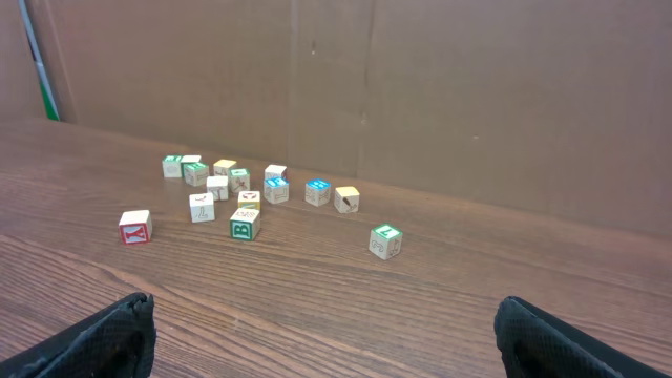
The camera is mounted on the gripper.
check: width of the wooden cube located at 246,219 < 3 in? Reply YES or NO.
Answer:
YES
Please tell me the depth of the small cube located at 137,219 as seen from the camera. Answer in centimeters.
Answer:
approx. 41.6 cm
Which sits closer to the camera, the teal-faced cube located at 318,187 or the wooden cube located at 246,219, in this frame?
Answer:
the wooden cube
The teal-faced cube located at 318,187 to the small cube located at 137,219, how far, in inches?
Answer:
approx. 9.9 in
